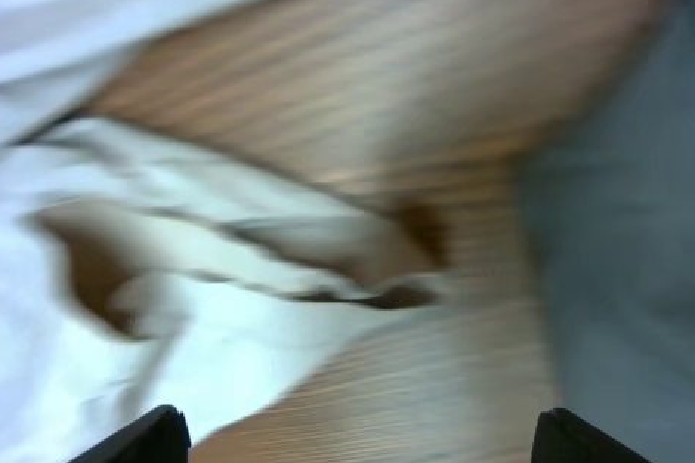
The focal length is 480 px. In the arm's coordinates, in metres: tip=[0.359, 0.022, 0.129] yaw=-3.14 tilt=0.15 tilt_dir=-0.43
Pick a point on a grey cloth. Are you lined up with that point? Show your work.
Grey cloth: at (680, 193)
Going straight down, the gripper lands at: (400, 227)
Offset right in the image ≈ 0.106 m
Offset up in the image ≈ 0.026 m
Image right, in the arm's axes = (cos(yaw), sin(yaw)) = (cos(-3.14), sin(-3.14)) = (-1.000, -0.002)
Image up, in the arm's axes = (-sin(yaw), cos(yaw)) = (0.002, -1.000)
Move = offset right × image right + offset up × image up = 0.106 × (-1.000, -0.002) + 0.026 × (0.002, -1.000) = (-0.106, -0.026) m
Target = tip + move = (0.359, 0.022) + (-0.106, -0.026) = (0.253, -0.004) m
Distance to move = √((-0.106)² + (-0.026)²) = 0.109 m
Lined up (within 0.02 m)? 0.109 ≥ 0.02, so no
